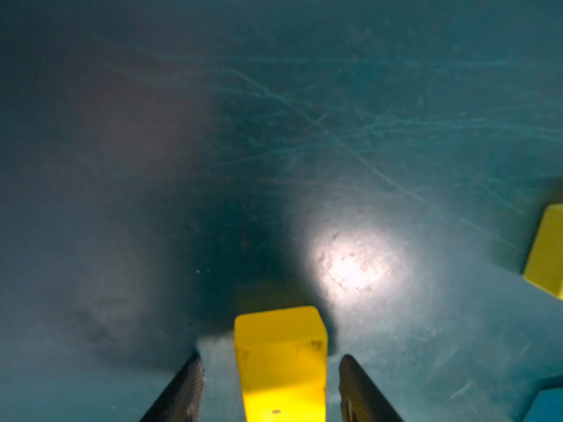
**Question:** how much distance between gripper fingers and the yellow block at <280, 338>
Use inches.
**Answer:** 1in

